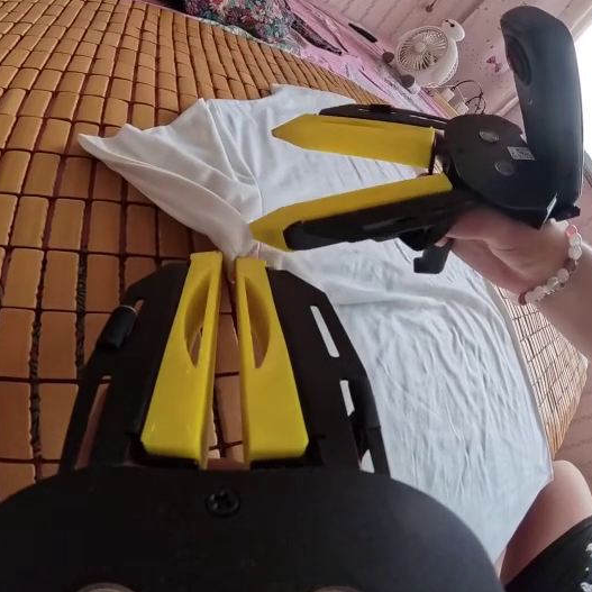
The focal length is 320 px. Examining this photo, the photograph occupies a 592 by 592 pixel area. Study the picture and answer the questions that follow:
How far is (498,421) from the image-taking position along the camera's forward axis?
0.40 m

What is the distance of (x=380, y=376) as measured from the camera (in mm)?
292

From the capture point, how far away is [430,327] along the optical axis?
377 millimetres

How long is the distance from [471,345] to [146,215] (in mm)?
441

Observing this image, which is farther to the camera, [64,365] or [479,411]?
[479,411]

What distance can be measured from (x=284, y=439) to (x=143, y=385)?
0.117ft

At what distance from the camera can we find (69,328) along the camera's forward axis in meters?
0.16

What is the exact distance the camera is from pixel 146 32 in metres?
0.33

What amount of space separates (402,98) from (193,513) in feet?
3.88

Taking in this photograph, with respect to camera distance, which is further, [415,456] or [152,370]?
[415,456]

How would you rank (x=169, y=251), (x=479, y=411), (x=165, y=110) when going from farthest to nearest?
(x=479, y=411) → (x=165, y=110) → (x=169, y=251)

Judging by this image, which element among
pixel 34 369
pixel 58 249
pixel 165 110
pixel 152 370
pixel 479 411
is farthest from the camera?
pixel 479 411

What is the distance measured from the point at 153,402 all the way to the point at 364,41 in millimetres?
1691

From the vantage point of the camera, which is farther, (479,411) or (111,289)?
(479,411)

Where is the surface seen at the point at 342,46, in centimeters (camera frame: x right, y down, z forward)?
(20.0, -84.3, 87.5)

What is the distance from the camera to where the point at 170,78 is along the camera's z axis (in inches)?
12.11

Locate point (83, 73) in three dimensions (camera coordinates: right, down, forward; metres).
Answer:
(-0.224, -0.240, 0.232)

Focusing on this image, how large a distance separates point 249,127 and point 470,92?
2.27m

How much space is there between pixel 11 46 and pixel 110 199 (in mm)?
280

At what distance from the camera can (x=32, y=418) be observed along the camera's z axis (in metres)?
0.13

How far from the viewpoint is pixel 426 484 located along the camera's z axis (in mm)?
274

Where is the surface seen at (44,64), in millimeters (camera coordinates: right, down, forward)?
(-268, -249, 206)

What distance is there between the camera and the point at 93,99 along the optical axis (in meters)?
0.23
